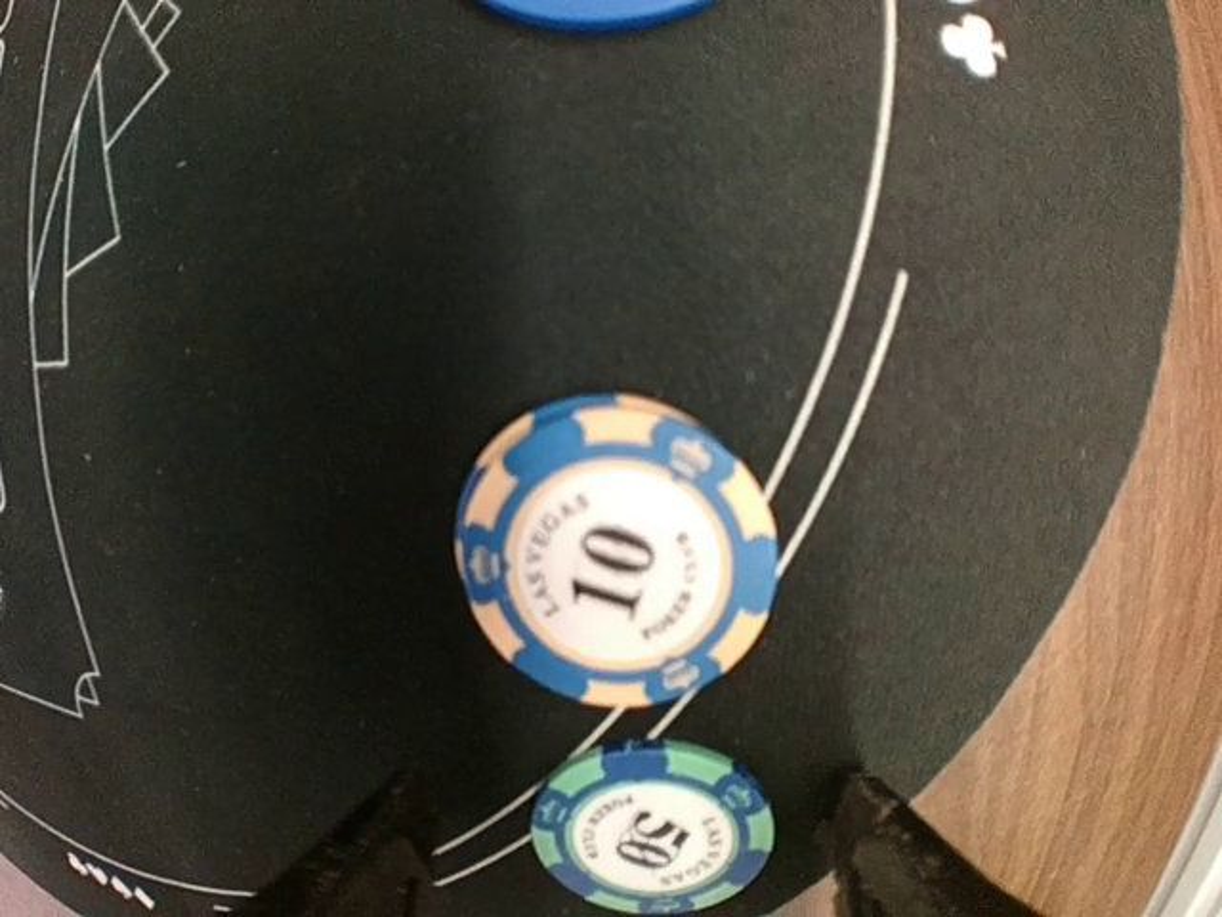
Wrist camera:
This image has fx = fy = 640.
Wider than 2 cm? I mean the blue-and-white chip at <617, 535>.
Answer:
Yep
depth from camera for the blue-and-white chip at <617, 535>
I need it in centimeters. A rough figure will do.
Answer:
8 cm
